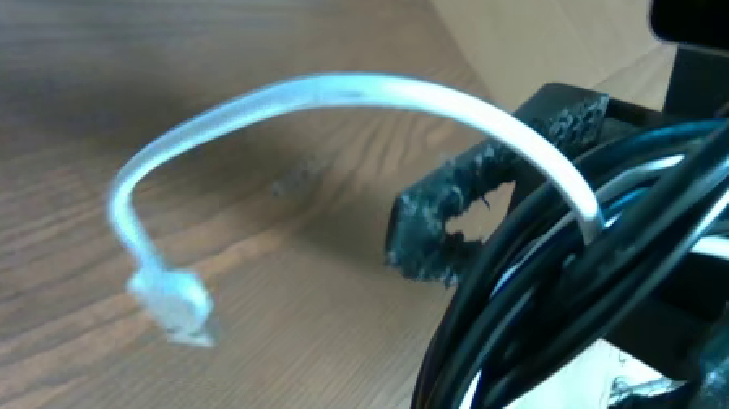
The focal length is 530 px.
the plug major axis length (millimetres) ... 64
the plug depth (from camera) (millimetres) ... 333
